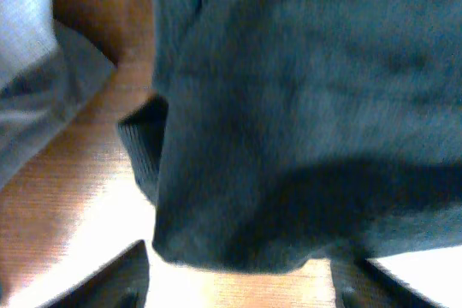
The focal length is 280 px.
### Check whether the grey garment seen at (17, 118) sits less than 17 centimetres away from the jaw tips. Yes or no?
Yes.

### How far to the side of the end effector does the dark cloth seen at (331, 110) lie (cm)? Answer in a sentence.
The horizontal offset in the image from the tool tip to the dark cloth seen at (331, 110) is 2.7 centimetres right.

